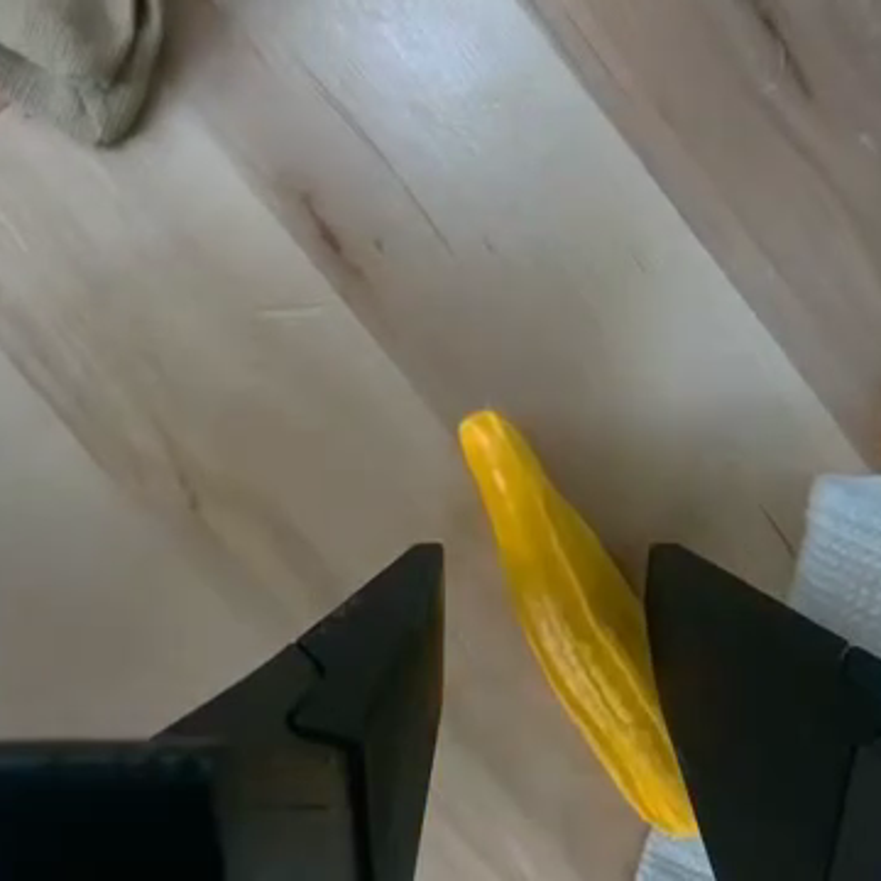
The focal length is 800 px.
Q: Horizontal direction for moving the yellow banana seen at (x=576, y=608) to the tan cloth seen at (x=59, y=52)? (left/right)
A: Left
Q: In the frame, which way do you look from the tan cloth seen at (x=59, y=52) to find the yellow banana seen at (x=576, y=608): down or up?
A: Down
Q: Moving the gripper 1 cm ahead, are its fingertips left short of the tan cloth seen at (x=59, y=52)?
A: Yes
